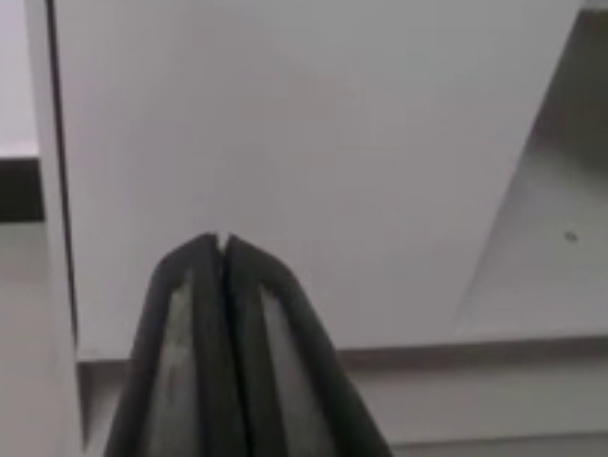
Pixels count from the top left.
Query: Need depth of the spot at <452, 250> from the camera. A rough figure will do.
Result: Roughly 65 cm from the viewpoint.
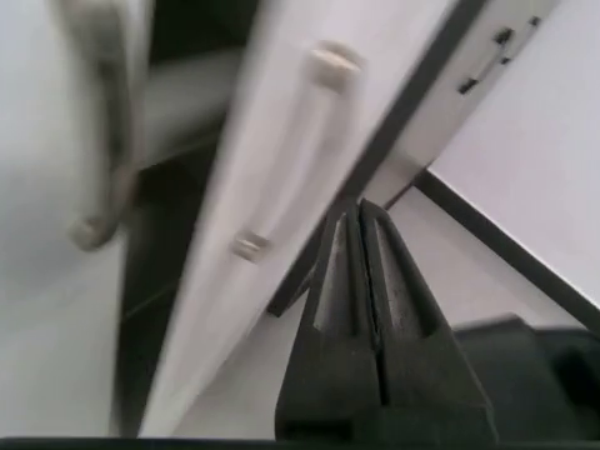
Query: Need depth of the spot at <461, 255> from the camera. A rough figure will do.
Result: Roughly 132 cm from the viewpoint.
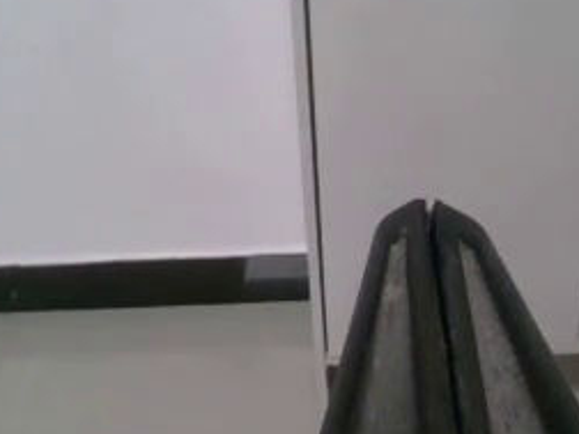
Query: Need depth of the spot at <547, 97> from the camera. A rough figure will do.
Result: Roughly 61 cm from the viewpoint.
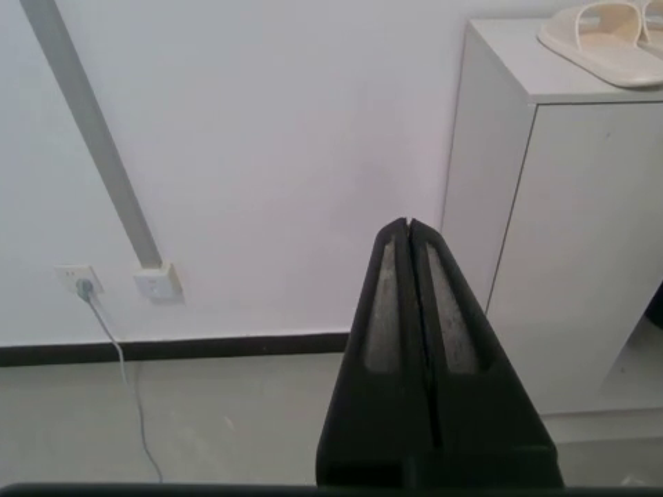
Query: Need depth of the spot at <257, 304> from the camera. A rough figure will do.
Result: Roughly 107 cm from the viewpoint.
